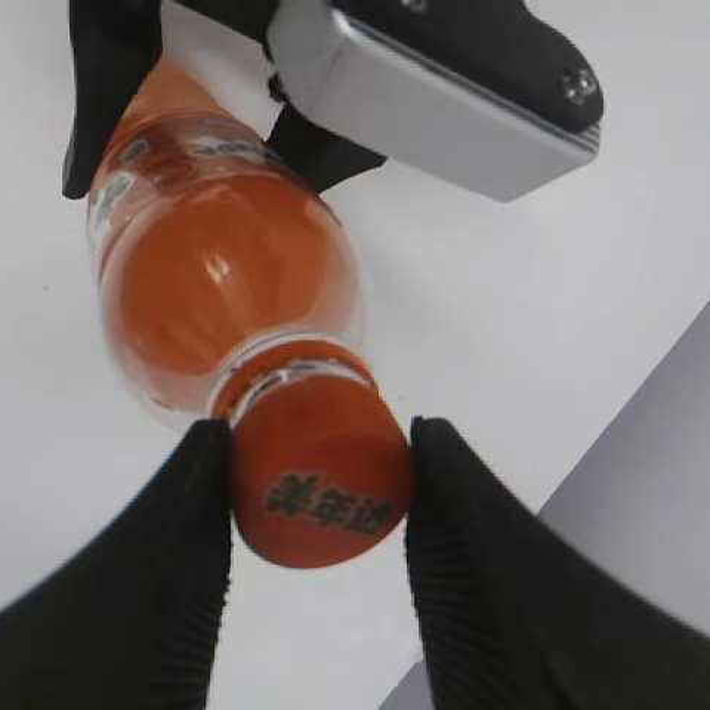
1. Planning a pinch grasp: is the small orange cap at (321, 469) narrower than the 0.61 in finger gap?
No.
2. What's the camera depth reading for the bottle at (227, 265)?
5.6 in.
